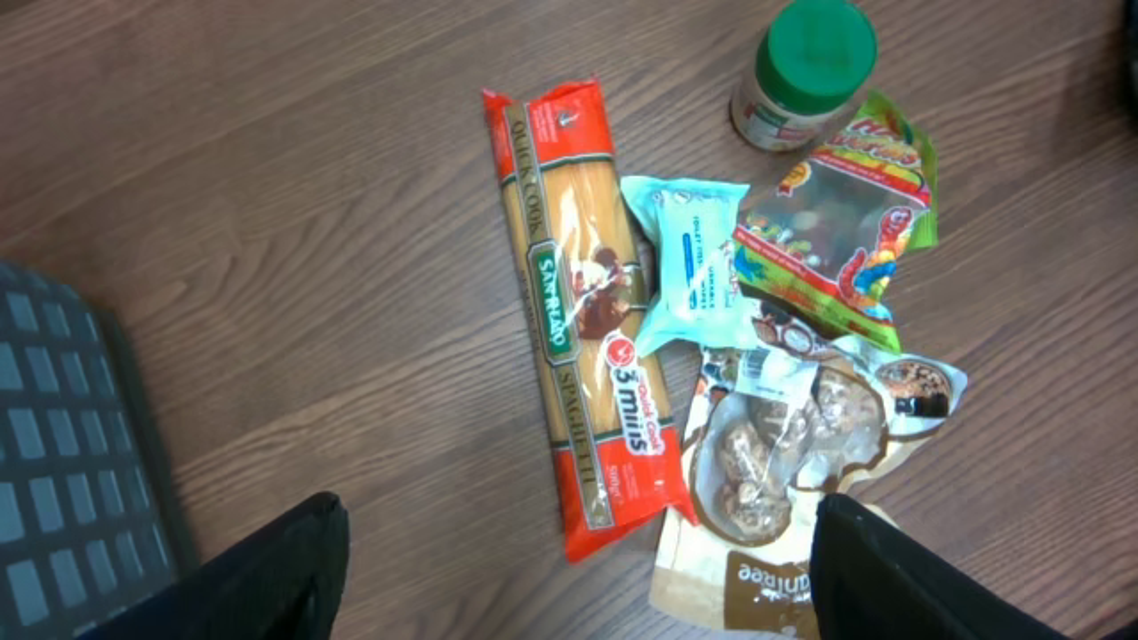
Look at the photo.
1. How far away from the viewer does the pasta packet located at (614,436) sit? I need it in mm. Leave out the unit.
356
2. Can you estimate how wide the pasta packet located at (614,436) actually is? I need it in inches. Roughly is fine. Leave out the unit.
3
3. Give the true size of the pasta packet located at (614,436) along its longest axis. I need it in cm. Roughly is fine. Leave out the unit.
29
